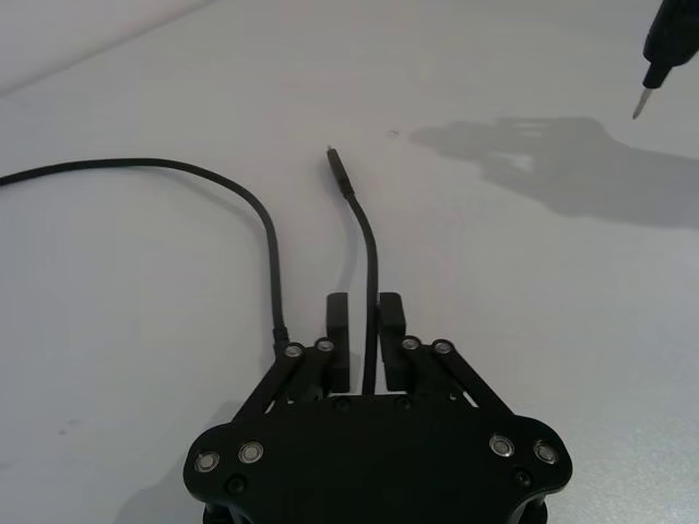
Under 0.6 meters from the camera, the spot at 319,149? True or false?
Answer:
True.
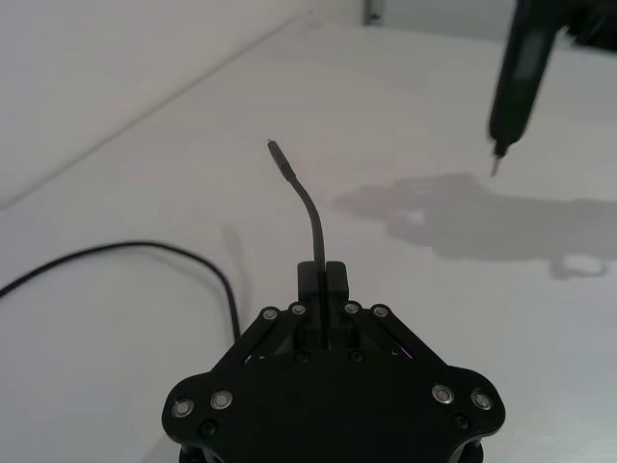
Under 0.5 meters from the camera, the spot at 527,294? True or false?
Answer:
True.
